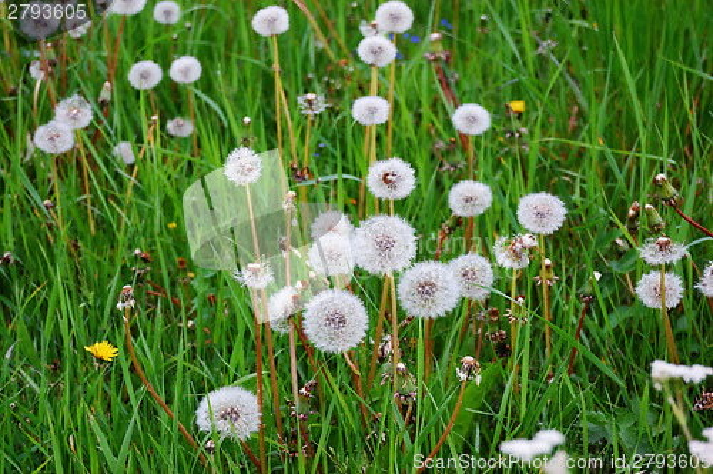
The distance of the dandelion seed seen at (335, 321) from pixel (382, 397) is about 0.10 meters.
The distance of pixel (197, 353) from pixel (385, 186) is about 0.22 meters.
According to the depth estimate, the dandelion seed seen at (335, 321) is 0.78 meters from the camera.
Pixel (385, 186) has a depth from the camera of 0.84 meters.
